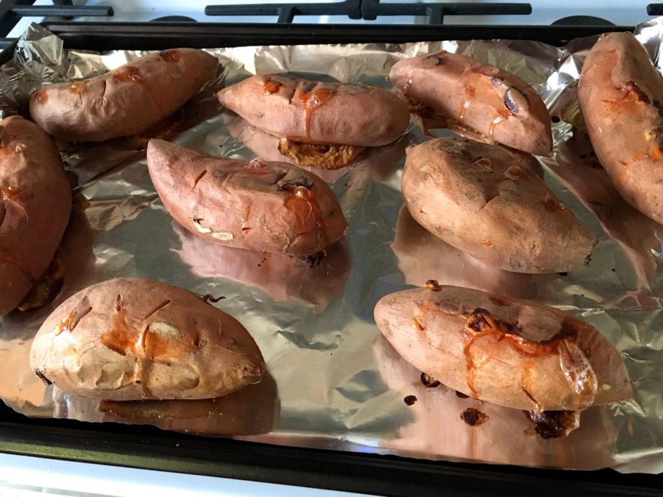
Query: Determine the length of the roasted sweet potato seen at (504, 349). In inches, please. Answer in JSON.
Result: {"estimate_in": 5.9}
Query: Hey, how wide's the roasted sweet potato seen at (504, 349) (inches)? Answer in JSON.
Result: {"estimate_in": 2.3}
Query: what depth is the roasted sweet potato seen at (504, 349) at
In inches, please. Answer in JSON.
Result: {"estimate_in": 19.3}
